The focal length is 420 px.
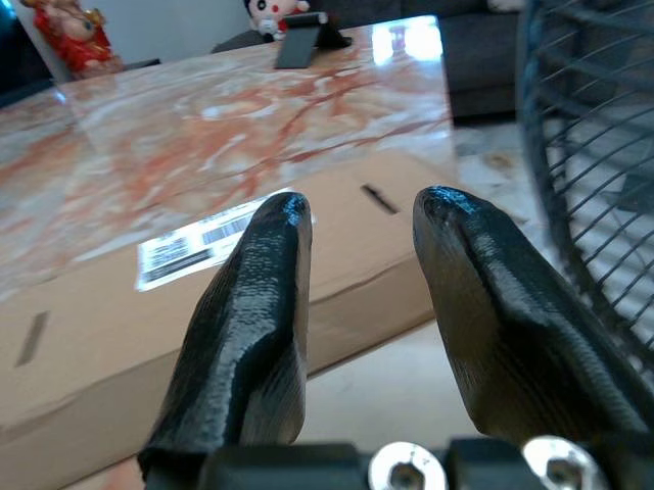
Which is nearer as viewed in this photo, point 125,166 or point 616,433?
point 616,433

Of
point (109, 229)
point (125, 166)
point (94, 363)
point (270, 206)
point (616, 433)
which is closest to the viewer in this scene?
point (616, 433)

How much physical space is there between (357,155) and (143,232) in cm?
17.9

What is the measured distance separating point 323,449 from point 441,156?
0.271m

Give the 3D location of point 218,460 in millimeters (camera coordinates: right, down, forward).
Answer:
(-14, 28, 54)

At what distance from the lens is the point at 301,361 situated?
0.065 m

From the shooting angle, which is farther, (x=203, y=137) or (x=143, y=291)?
(x=203, y=137)

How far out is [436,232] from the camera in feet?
0.270

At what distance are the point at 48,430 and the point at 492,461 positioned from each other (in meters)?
0.157

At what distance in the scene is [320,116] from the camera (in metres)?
0.445

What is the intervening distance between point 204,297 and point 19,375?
0.502ft

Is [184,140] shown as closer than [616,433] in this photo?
No

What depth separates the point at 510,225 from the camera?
0.071m

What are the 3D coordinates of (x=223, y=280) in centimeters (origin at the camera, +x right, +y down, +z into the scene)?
(-1.6, 0.6, 6.5)

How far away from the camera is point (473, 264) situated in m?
0.065

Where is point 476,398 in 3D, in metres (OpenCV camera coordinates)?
(0.025, 0.026, 0.070)

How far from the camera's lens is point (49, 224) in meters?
0.376

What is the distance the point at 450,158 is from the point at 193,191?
0.217 meters

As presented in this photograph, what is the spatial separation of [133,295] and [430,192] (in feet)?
0.529

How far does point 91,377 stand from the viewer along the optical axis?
158mm

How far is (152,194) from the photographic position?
0.383 metres

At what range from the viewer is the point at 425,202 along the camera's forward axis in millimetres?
90

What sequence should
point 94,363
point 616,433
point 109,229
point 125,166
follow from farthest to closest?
point 125,166, point 109,229, point 94,363, point 616,433
